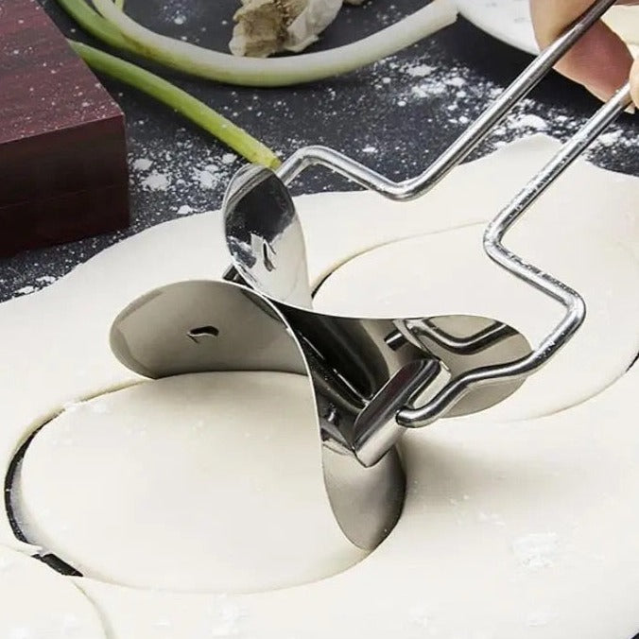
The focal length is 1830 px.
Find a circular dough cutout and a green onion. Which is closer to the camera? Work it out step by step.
Circular dough cutout: pixel (186, 486), depth ≈ 44.7 cm
Green onion: pixel (179, 103), depth ≈ 58.2 cm
Depths: 44.7 < 58.2
Closer to the camera: circular dough cutout
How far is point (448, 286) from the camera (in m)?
0.504
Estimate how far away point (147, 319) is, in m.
0.463
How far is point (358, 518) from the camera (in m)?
0.439
